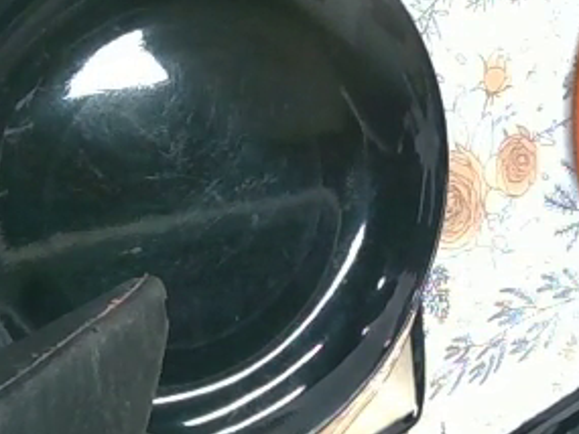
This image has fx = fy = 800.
From the look of it, the spot at (342, 286) is 229 mm from the camera.
From the camera's viewpoint, the closer of the spot at (474, 323) and the spot at (244, 390) is the spot at (244, 390).
Measured from the camera, the spot at (240, 183) is 212 mm away.
Looking at the spot at (31, 236) and the spot at (472, 246), what sits nearer the lens is the spot at (31, 236).
